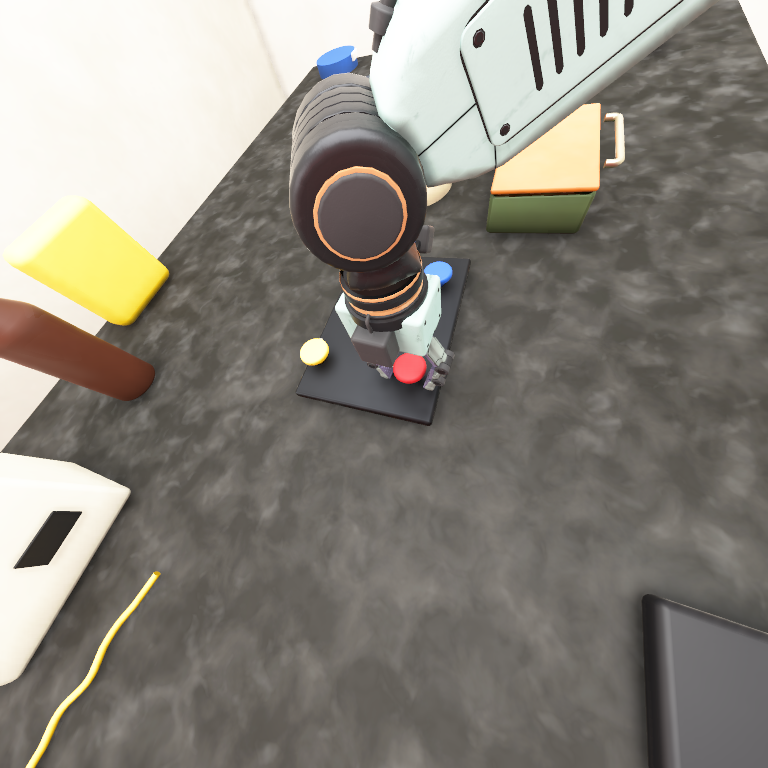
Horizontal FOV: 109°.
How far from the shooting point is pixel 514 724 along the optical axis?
228mm

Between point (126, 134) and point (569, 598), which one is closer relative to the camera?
point (569, 598)

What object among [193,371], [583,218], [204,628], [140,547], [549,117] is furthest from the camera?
[193,371]

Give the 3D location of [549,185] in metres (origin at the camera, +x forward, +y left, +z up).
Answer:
(0.388, -0.235, 0.282)

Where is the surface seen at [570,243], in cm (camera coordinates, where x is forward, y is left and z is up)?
(42.7, -29.1, 21.9)

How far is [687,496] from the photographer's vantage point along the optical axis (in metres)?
0.267

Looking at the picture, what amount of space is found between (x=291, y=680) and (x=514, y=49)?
18.39 inches

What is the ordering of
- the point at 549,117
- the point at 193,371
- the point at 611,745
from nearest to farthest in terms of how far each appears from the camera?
the point at 549,117 < the point at 611,745 < the point at 193,371

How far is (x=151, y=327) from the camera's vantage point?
55.7 centimetres

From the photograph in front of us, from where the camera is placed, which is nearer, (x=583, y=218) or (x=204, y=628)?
(x=204, y=628)

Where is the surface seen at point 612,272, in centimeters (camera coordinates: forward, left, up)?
(38.9, -32.5, 15.9)

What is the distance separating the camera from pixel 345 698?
0.256 metres

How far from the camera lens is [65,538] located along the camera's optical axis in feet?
1.096

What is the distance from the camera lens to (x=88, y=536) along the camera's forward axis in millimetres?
358

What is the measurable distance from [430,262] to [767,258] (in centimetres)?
42.8

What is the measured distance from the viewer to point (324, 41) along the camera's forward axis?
1502mm

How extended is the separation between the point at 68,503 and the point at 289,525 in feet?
0.885

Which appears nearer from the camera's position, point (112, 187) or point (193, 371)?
point (193, 371)

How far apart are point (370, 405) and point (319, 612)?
230mm

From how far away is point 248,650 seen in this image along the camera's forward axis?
0.946ft

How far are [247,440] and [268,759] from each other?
314 mm

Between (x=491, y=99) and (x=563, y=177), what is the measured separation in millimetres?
397

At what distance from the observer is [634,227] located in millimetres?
414
